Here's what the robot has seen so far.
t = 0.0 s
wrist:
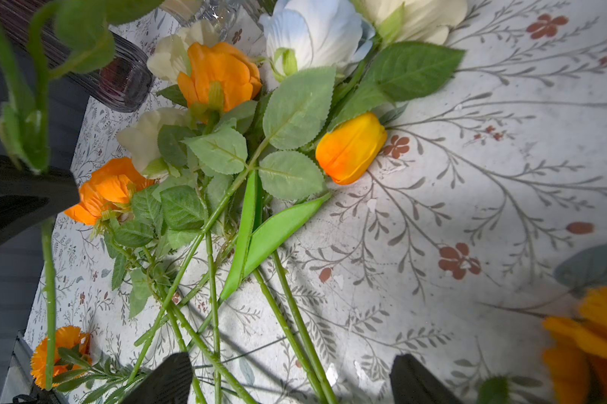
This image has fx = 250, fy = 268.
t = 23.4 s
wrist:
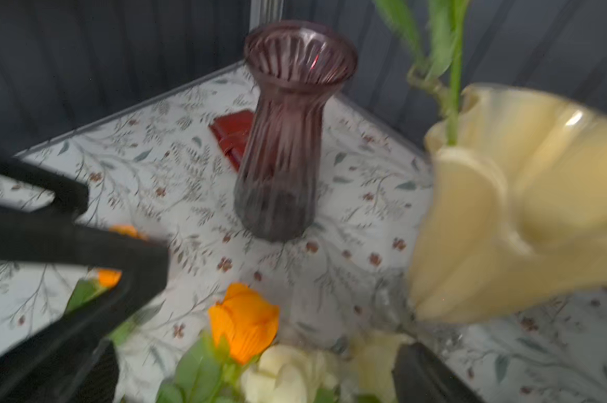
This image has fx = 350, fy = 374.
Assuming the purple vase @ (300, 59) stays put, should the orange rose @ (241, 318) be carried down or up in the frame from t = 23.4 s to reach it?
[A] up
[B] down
A
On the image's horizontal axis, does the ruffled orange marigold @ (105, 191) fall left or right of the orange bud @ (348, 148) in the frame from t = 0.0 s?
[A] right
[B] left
B
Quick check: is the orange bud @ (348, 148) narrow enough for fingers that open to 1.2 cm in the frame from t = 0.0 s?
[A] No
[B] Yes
A
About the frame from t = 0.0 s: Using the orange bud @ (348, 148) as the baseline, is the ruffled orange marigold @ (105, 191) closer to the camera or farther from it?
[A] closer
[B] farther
B
